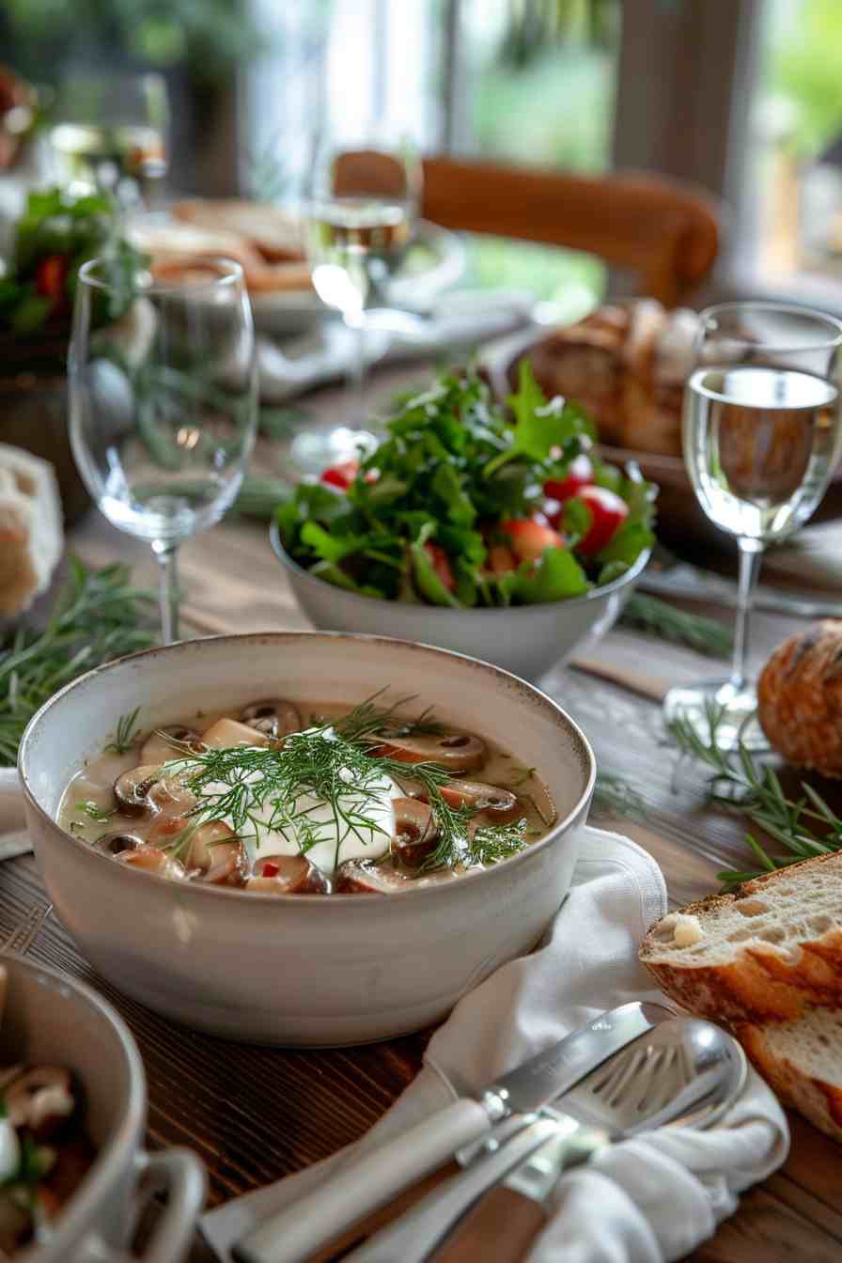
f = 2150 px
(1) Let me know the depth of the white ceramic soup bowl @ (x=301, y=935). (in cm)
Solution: Approximately 61.4 centimeters
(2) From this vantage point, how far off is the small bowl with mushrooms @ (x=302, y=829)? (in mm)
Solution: Approximately 668 millimeters
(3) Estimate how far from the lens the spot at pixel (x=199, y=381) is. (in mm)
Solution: Approximately 836 millimeters
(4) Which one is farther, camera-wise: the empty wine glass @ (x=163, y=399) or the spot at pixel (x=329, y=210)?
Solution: The spot at pixel (x=329, y=210)
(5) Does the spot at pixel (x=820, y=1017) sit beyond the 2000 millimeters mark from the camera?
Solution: No
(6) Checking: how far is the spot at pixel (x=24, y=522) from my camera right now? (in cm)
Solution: Approximately 90.4 centimeters
